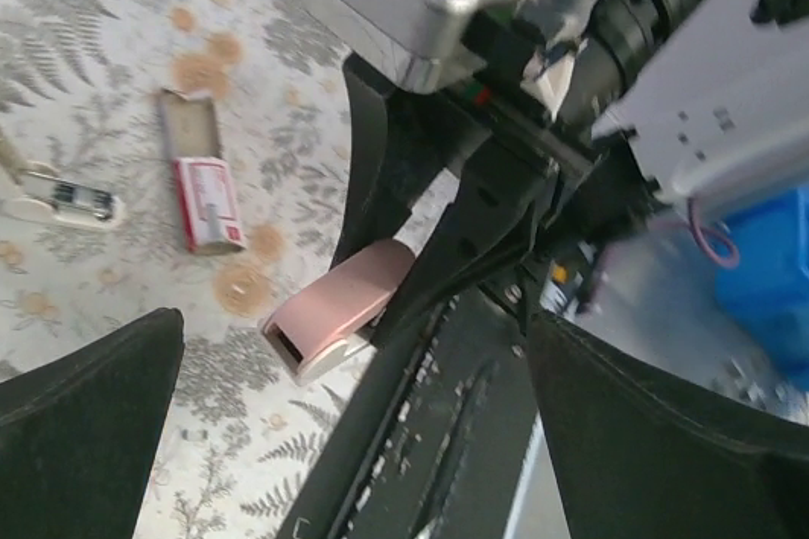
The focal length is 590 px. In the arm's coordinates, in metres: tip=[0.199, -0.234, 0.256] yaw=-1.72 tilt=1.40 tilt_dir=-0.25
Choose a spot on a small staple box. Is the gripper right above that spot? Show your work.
Small staple box: pixel (195, 149)
Where the gripper would land: (128, 450)
Error right in the picture ≈ 0.007 m
Error up in the picture ≈ 0.209 m
Picture right, in the arm's axes = (cos(yaw), sin(yaw)) = (cos(-1.72), sin(-1.72)) = (-0.149, -0.989)
Picture up, in the arm's axes = (-sin(yaw), cos(yaw)) = (0.989, -0.149)
Move = error right * picture right + error up * picture up = 0.007 * (-0.149, -0.989) + 0.209 * (0.989, -0.149) = (0.206, -0.038) m
Target = tip + move = (0.199, -0.234) + (0.206, -0.038) = (0.405, -0.272) m
Distance to move = sqrt(0.206^2 + (-0.038)^2) = 0.209 m
Lined up (within 0.02 m)? 0.209 >= 0.02, so no
